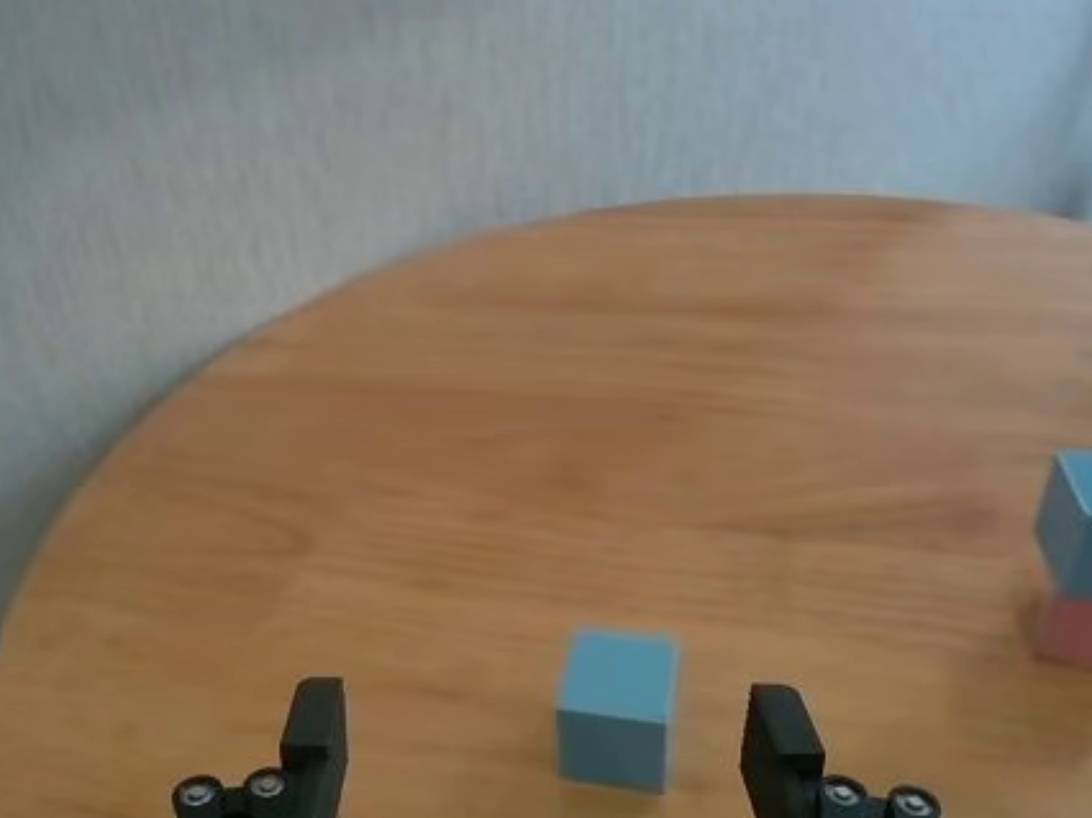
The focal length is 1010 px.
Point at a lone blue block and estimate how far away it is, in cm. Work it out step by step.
Position in the image: (619, 709)
Edge pixels: (607, 785), (624, 635)
Size in the image = sqrt((624 - 607)^2 + (785 - 635)^2) = 151 px
Physical size: about 4.1 cm
Depth = focal length * physical size / size in the image = 1010 * 4.1 / 151 = 27.4 cm
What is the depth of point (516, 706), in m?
0.30
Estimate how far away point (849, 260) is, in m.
0.52
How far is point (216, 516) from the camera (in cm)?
39.3
